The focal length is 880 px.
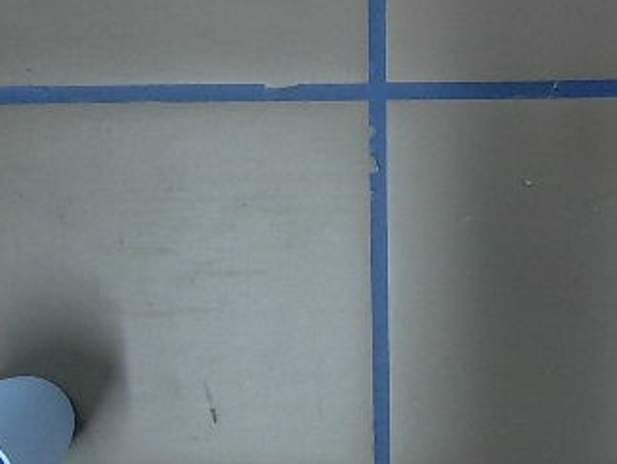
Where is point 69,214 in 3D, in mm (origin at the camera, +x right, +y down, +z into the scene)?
(-139, -10, 541)

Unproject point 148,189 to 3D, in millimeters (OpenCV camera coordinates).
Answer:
(-93, -25, 533)

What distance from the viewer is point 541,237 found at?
0.509 meters

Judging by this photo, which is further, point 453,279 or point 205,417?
point 205,417

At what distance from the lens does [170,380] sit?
0.553 metres

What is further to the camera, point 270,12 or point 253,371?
point 253,371

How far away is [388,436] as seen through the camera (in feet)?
1.779

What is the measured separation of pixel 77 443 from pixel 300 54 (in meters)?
0.277

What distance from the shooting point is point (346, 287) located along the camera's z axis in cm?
52.9

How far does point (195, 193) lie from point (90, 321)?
0.338 ft

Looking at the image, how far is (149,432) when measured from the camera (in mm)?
561

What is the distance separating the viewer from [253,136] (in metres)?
0.519

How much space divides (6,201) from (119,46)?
0.376 feet

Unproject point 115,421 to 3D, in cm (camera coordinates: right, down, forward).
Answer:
(-11.8, 11.7, 56.2)

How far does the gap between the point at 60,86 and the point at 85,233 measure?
8.6 cm

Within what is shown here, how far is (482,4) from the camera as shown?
1.607 ft

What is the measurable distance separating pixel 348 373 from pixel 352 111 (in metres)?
0.158

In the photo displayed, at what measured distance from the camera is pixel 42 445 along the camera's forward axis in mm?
501

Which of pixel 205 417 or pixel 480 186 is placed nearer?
pixel 480 186

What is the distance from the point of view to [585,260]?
508 mm

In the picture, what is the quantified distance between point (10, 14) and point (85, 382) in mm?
221
